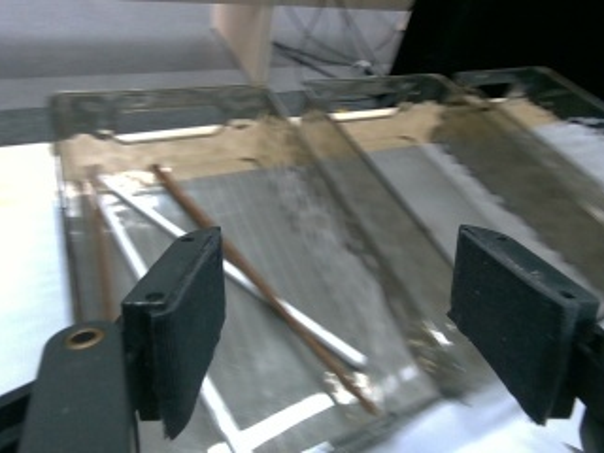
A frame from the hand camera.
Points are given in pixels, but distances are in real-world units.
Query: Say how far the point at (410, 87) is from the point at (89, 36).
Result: They're about 1843 mm apart.
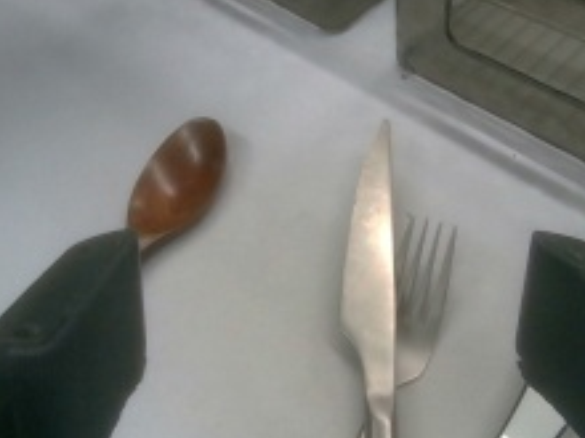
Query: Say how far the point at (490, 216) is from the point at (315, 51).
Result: They're about 139 mm apart.
